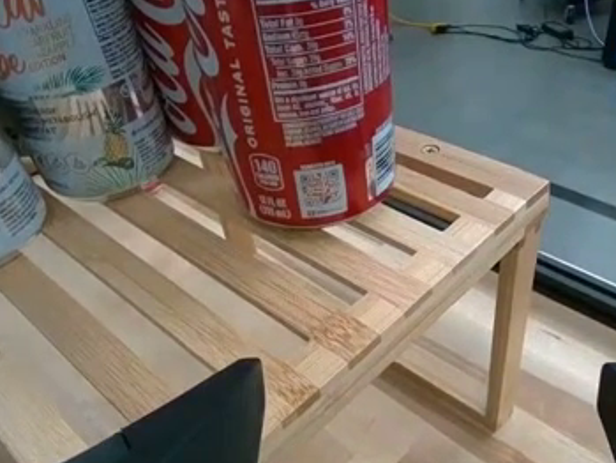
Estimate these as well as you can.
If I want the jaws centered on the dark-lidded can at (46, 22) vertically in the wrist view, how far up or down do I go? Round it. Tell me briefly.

I'd say 3 inches up.

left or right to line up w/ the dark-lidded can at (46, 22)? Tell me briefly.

Left, no doubt.

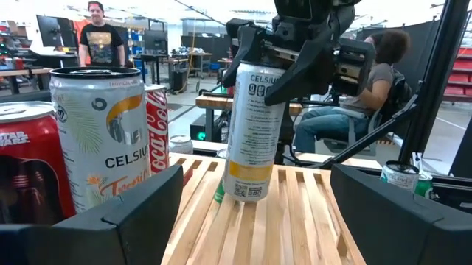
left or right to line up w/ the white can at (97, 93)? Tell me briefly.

Left, no doubt.

